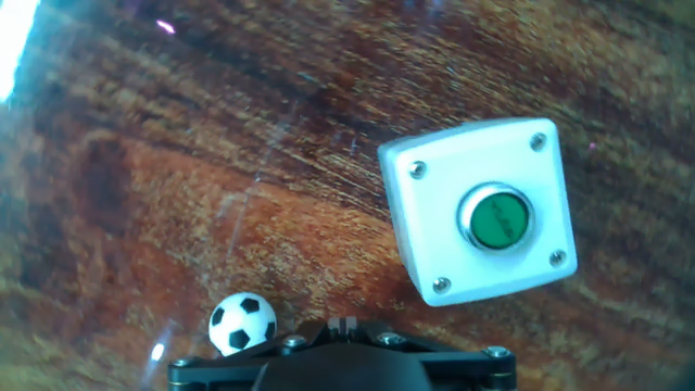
Which direction, right or left, is a sideways-moving arm going if it passes over the green button at 501,213 before the soccer ball at 242,319? Return JSON. Answer: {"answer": "left"}
If you number the objects in this photo along a horizontal line so that the green button at 501,213 gets a larger number than the soccer ball at 242,319, do you start counting from the right or left? Return JSON. Answer: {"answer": "left"}
